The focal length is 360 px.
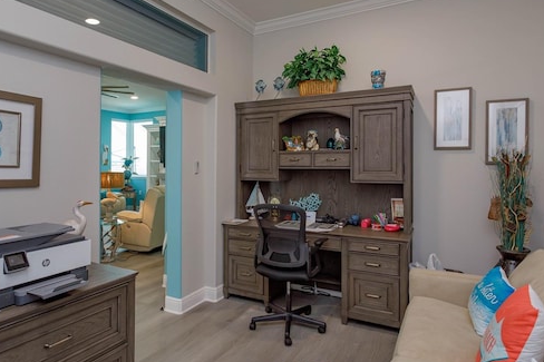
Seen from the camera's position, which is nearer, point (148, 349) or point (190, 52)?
point (148, 349)

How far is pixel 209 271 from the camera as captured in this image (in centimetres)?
355

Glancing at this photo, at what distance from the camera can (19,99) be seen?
1.88m

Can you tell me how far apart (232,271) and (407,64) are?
2649mm

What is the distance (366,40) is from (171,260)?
2.89 m

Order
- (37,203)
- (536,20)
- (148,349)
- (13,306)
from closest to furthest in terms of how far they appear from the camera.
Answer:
(13,306) → (37,203) → (148,349) → (536,20)

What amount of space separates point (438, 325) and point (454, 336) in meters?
0.12

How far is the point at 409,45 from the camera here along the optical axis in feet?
11.5

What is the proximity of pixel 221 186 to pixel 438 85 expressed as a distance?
7.39ft

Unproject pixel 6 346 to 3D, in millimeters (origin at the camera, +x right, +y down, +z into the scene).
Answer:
(-1014, 633, 1272)

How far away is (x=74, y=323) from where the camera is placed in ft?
5.00

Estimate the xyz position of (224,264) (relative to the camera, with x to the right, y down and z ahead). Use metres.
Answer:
(-0.50, 0.86, 3.62)

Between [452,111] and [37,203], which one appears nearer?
[37,203]

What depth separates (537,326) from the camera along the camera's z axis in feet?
4.40

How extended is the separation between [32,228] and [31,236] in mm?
200

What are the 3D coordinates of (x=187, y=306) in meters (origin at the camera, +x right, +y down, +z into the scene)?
(-0.80, 1.19, 3.28)

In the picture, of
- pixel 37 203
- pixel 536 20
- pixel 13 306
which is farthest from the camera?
pixel 536 20

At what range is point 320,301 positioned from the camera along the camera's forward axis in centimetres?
364

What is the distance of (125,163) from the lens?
828cm

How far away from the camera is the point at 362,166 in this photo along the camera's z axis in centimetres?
325

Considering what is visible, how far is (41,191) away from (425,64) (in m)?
3.34

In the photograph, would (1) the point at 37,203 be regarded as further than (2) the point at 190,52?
No

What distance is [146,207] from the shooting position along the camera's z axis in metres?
5.26
